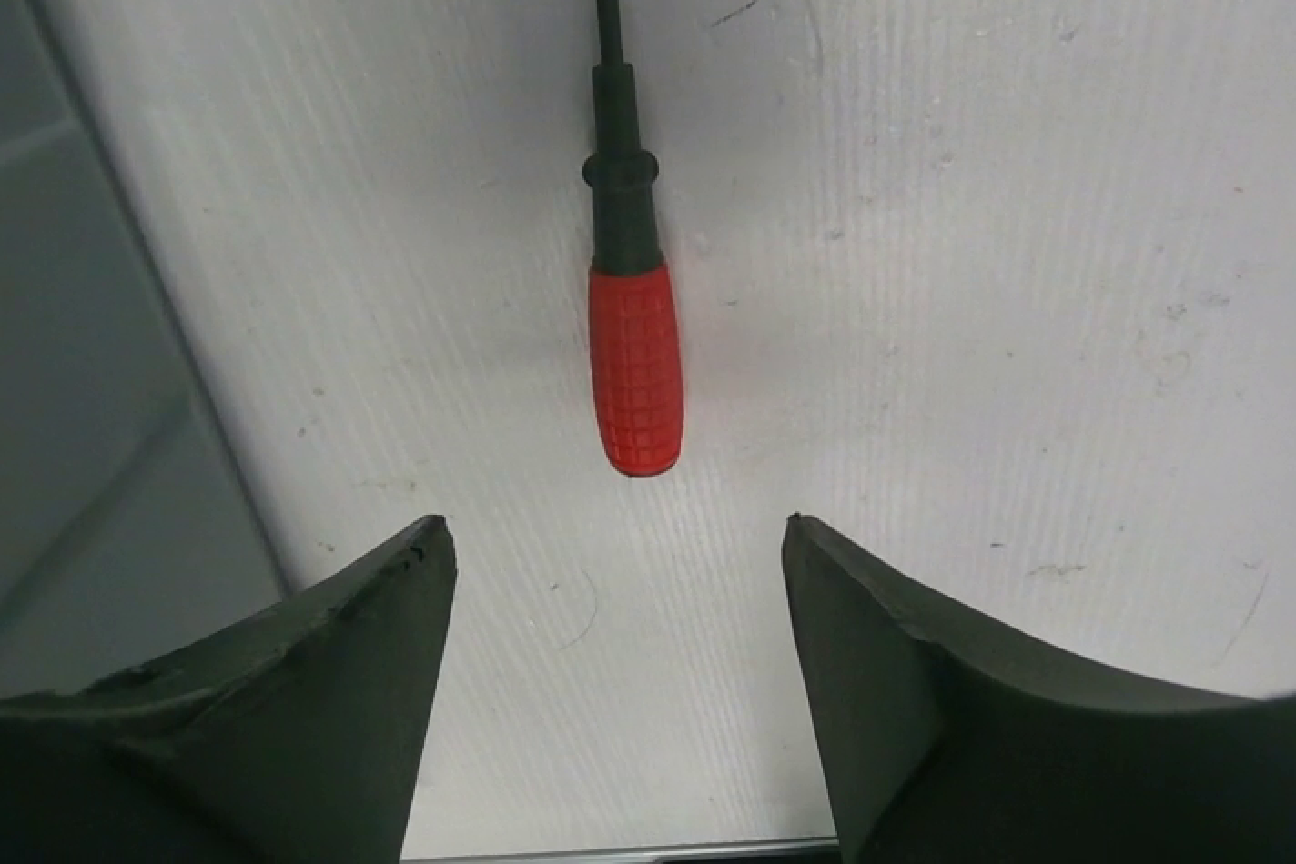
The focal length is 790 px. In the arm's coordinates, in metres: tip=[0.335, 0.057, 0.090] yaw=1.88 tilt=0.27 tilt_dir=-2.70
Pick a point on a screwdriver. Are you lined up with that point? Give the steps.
Screwdriver: at (634, 381)
Where the gripper would land: (630, 378)
Offset right in the image ≈ 0.001 m
Offset up in the image ≈ 0.000 m
Image right, in the arm's axes = (cos(yaw), sin(yaw)) = (cos(1.88), sin(1.88)) = (-0.304, 0.953)
Image up, in the arm's axes = (-sin(yaw), cos(yaw)) = (-0.953, -0.304)
Move = offset right · image right + offset up · image up = 0.001 · (-0.304, 0.953) + 0.000 · (-0.953, -0.304) = (0.000, 0.001) m
New position = tip + move = (0.335, 0.057) + (0.000, 0.001) = (0.335, 0.058) m
Length of the move = √(0.000² + 0.001²) = 0.001 m
Lined up (within 0.02 m)? 0.001 < 0.02, so yes
